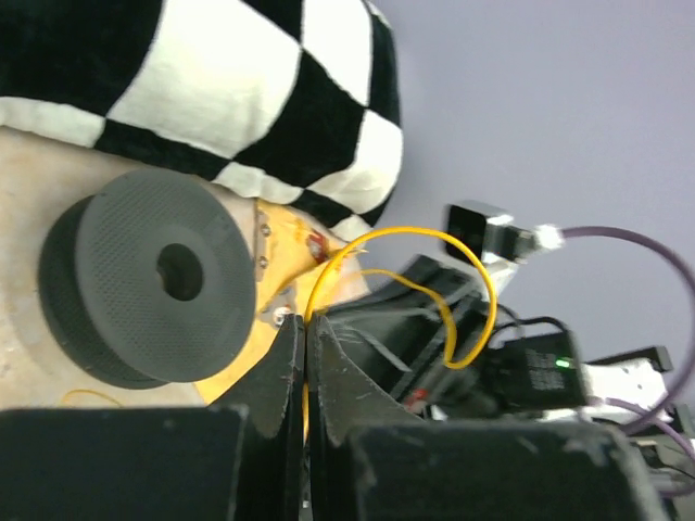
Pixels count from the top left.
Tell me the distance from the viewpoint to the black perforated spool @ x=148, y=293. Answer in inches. 15.6
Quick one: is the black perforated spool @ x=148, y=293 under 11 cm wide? No
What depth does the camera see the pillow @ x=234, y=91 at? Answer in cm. 43.5
